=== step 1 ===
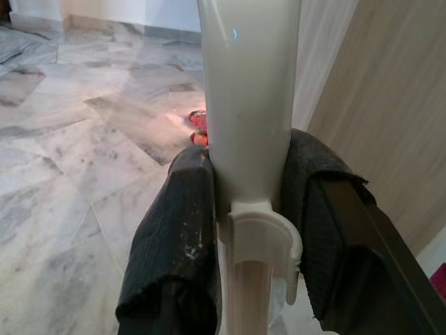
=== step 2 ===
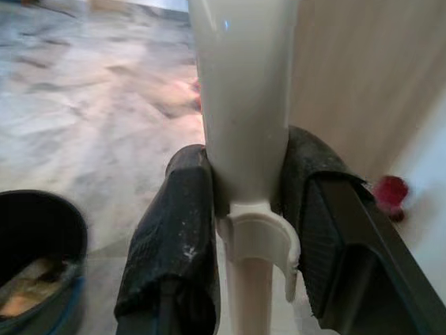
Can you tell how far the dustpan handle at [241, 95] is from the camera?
about 6.6 cm
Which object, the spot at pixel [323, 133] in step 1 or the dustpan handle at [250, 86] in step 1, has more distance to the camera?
the spot at pixel [323, 133] in step 1
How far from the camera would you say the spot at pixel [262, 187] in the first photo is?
about 7.8 cm
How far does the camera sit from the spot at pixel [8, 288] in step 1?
about 81.8 cm
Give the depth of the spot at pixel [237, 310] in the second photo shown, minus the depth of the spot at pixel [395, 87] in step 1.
-49.7 cm
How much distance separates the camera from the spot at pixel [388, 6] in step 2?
about 77.4 cm
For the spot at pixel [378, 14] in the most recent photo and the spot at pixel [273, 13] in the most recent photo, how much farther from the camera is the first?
about 72.1 cm
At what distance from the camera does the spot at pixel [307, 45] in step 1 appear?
about 73.9 cm
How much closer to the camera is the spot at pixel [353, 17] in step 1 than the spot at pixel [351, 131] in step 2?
42.4 cm
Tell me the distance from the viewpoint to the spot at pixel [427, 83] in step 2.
about 86.1 cm
